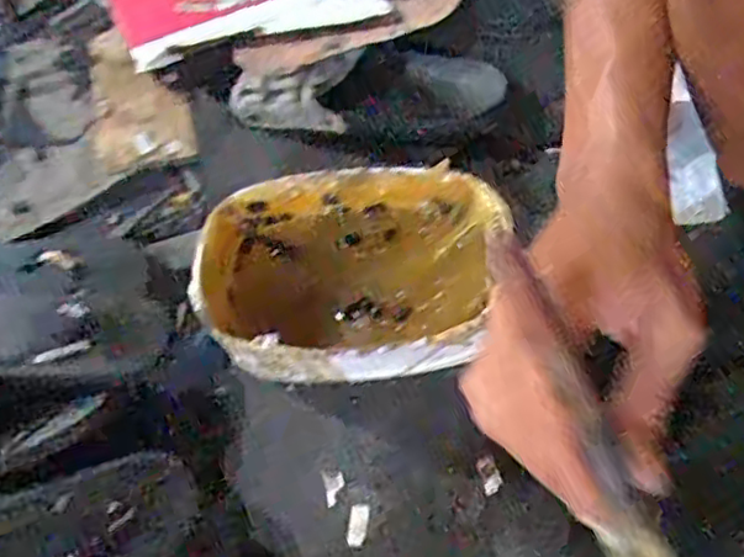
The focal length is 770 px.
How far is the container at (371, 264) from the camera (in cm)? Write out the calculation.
Opposite edges: (190, 276), (489, 276)
Actual span ≈ 20.6 cm
Span in pixels = 489 - 190 = 299 px
Depth = focal length · actual span / span in pixels = 770 · 20.6 / 299 = 53.1 cm
